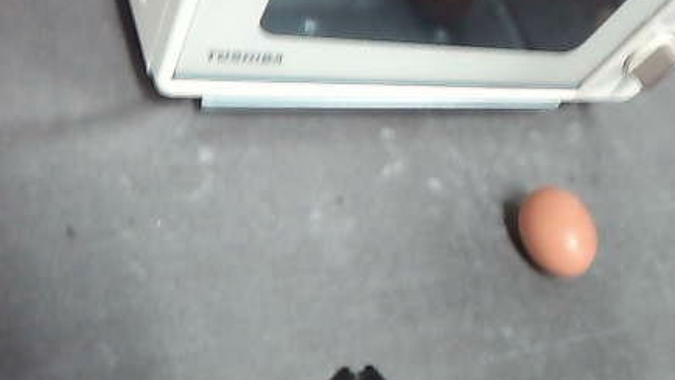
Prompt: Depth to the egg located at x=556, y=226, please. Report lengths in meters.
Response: Somewhere near 0.431 m.

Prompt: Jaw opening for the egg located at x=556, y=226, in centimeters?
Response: Somewhere near 4.5 cm.

